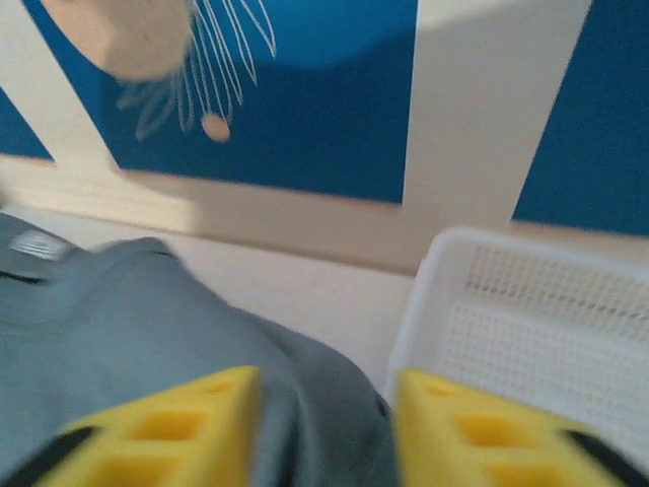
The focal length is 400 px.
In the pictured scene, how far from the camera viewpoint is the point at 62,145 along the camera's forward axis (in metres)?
0.581

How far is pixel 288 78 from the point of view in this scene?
39.9cm

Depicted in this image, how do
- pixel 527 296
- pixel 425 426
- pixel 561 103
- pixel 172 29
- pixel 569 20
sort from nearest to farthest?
pixel 425 426 < pixel 569 20 < pixel 561 103 < pixel 172 29 < pixel 527 296

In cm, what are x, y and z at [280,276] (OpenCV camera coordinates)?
(-6.2, 4.8, 58.5)

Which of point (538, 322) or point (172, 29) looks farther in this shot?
point (538, 322)

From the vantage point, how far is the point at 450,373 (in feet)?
1.518

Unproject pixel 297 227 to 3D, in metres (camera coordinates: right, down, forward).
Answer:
(-0.035, -0.022, 0.568)

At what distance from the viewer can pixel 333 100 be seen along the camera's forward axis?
40.3 cm

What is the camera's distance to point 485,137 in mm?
386

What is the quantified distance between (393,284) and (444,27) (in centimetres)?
33.0

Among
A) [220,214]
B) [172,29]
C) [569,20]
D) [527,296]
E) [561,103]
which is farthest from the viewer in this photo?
[220,214]

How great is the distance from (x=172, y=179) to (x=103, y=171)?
123 mm

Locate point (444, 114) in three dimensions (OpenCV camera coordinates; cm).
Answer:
(11.7, -12.4, 38.0)

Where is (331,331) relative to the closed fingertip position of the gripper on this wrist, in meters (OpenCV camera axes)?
(0.010, 0.080, 0.425)

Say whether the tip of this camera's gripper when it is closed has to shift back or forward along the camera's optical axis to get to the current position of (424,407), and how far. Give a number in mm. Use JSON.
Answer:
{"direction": "back", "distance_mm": 22}

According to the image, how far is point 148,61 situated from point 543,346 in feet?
1.828

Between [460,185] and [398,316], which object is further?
[398,316]

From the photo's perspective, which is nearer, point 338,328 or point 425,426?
point 425,426

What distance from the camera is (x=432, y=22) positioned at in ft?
1.064

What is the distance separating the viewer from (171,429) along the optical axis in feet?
0.239

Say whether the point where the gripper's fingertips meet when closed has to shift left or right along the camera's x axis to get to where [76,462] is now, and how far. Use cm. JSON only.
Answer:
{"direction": "left", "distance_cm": 3.6}

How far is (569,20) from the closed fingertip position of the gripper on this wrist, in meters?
0.341

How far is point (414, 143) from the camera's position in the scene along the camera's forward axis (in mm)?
413

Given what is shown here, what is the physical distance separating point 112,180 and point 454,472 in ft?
2.180

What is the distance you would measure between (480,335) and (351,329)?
160 mm

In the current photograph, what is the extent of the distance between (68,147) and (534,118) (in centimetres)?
60.9

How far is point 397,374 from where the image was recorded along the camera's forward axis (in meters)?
0.364
